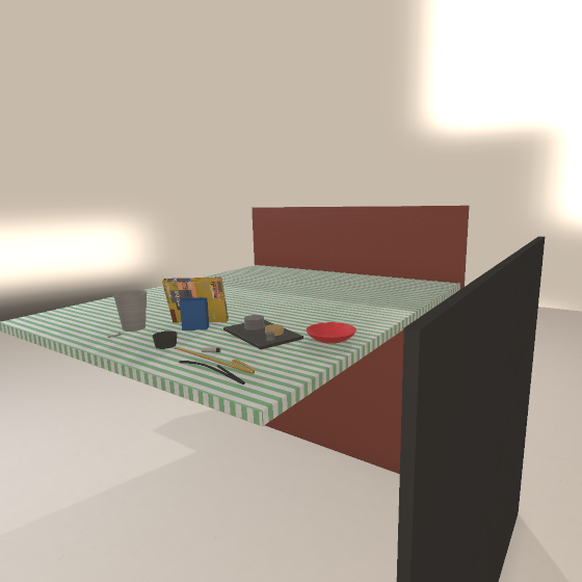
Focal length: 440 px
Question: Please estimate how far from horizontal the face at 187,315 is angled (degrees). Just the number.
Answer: 90

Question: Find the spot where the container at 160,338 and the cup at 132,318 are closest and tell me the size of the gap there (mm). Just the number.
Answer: 138

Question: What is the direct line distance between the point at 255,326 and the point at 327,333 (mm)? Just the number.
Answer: 191

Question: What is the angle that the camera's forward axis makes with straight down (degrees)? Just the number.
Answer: 78

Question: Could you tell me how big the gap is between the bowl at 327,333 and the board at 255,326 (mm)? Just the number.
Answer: 16

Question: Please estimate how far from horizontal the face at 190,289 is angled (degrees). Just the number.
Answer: 64

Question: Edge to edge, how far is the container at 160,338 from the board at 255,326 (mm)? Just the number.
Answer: 139

